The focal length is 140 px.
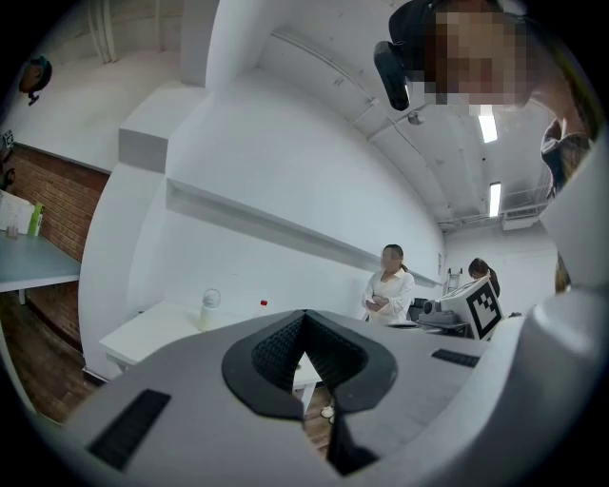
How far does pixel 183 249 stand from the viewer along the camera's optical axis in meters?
0.709

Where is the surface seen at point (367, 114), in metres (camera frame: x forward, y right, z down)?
(1.296, 0.737, -1.516)

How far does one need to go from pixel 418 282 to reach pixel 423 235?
33.59 inches

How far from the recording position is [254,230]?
94.4 cm

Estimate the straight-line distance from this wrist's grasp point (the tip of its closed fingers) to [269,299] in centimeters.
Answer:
93.8

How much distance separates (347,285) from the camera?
4.308 feet

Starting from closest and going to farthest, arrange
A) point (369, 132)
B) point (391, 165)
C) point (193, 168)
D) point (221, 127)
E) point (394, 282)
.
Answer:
point (193, 168)
point (221, 127)
point (394, 282)
point (369, 132)
point (391, 165)

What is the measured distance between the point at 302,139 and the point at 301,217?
691mm

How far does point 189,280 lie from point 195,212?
1.369 ft

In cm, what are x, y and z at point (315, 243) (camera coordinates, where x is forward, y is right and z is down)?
(117.4, 8.0, 1.9)

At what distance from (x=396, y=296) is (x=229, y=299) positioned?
1.142 metres

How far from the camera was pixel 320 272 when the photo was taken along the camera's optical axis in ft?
3.844

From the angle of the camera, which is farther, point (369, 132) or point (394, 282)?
point (369, 132)

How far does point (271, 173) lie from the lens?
34.57 inches

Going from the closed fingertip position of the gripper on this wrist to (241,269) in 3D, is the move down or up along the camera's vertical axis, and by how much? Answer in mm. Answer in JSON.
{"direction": "down", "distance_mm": 128}

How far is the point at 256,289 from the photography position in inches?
35.66

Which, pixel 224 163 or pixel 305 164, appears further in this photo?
pixel 305 164

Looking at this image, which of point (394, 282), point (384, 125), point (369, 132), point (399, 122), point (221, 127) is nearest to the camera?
point (221, 127)

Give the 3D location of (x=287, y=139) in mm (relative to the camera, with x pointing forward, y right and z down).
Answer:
(971, -139, -795)

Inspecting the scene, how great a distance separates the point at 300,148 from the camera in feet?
3.334

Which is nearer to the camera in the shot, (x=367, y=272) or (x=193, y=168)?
(x=193, y=168)

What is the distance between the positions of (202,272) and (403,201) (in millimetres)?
2492

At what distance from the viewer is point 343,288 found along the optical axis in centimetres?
128.4

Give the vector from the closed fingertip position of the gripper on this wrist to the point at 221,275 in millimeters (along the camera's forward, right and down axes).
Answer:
(696, -533, 157)

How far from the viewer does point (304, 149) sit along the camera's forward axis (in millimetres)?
1034

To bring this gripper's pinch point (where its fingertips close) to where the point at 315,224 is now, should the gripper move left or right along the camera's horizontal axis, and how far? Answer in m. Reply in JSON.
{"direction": "right", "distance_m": 0.060}

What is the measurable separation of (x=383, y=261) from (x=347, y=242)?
0.355 m
